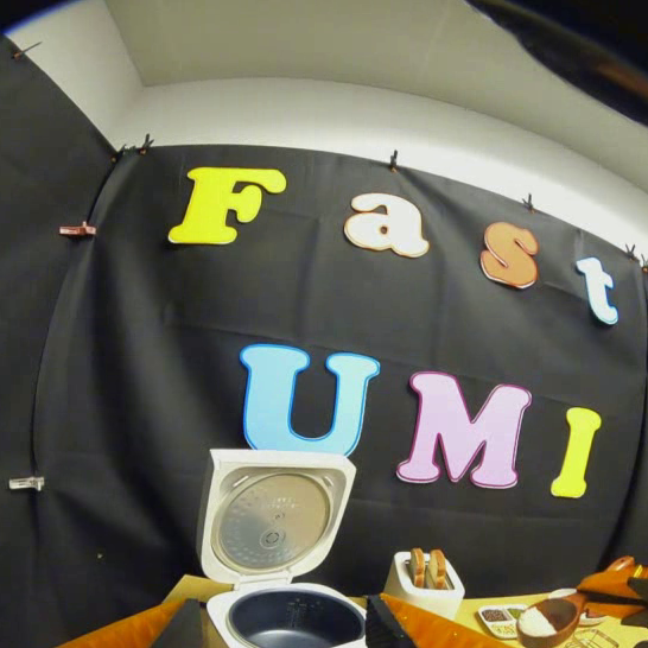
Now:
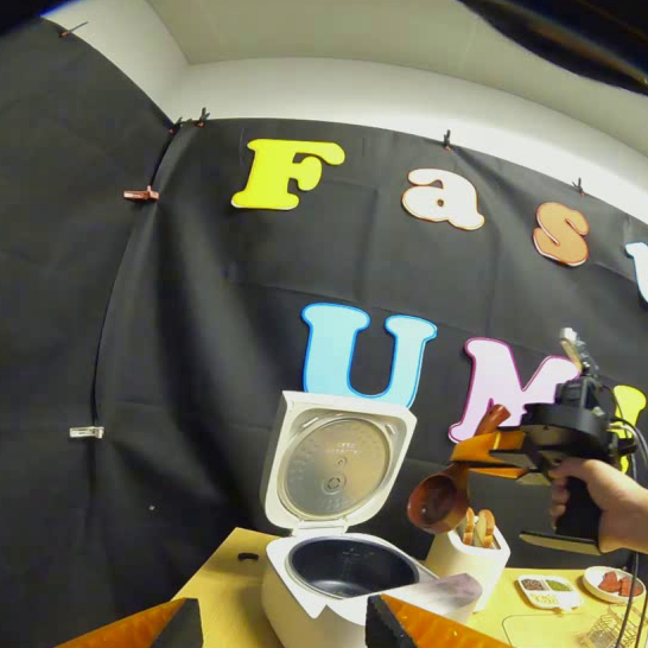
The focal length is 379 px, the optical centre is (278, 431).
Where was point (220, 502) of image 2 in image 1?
[167, 550]
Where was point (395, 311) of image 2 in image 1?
[336, 349]
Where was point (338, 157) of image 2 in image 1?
[280, 184]
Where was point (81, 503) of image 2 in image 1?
[28, 553]
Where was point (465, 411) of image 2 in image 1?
[413, 448]
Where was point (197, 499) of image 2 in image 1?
[143, 547]
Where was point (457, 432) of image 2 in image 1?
[405, 470]
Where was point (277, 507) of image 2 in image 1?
[214, 564]
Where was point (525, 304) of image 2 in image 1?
[471, 331]
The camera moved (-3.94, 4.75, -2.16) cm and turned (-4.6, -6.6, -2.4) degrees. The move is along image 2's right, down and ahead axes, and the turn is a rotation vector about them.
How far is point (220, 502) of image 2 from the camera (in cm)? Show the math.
Match in image 1: (167, 550)
Lens distortion: too large to triangulate
Depth ≈ 99.6 cm
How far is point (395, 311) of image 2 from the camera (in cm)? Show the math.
Match in image 1: (336, 349)
Lens distortion: too large to triangulate
Depth ≈ 86.6 cm
